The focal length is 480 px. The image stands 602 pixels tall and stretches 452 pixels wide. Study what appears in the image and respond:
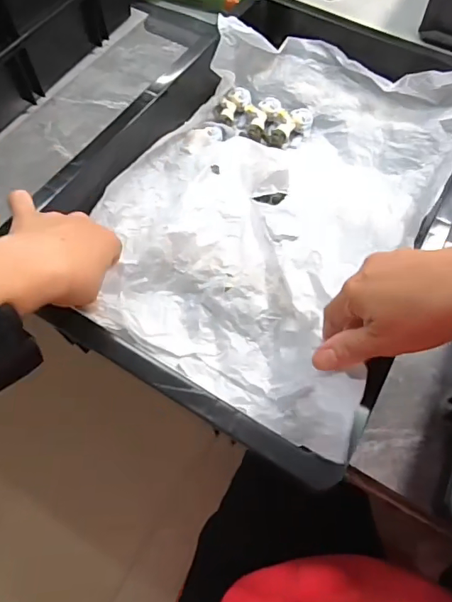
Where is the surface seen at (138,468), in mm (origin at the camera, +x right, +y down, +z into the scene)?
(-208, 398, 1193)

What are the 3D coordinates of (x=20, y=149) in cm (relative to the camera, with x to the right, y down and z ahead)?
(-23.4, -17.4, 54.0)

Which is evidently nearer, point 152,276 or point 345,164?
point 152,276

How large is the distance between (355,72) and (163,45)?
0.265 metres

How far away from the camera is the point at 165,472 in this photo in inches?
46.77

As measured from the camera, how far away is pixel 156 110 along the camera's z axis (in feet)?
1.646

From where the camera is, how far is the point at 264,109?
0.528 metres

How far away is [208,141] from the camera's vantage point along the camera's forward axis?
0.508 m

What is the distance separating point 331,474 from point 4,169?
1.512ft

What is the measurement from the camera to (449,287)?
241 millimetres

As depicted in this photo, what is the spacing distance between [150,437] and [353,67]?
38.38 inches

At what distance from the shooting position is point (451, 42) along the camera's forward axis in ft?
1.966

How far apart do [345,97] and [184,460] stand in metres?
0.937

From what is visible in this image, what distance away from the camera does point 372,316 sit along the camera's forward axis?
11.10 inches

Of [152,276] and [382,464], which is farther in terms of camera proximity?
[152,276]

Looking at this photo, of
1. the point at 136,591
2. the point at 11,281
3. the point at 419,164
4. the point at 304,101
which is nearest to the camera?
the point at 11,281

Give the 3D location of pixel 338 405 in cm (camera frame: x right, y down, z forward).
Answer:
(7.1, 6.5, 30.2)

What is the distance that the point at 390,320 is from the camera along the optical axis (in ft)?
0.884

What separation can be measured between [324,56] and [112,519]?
3.546 ft

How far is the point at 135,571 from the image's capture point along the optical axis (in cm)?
112.0

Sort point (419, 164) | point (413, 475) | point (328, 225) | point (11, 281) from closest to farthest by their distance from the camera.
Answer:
point (11, 281) → point (413, 475) → point (328, 225) → point (419, 164)

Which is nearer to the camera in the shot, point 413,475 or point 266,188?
point 413,475

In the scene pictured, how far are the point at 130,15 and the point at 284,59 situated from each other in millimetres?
257
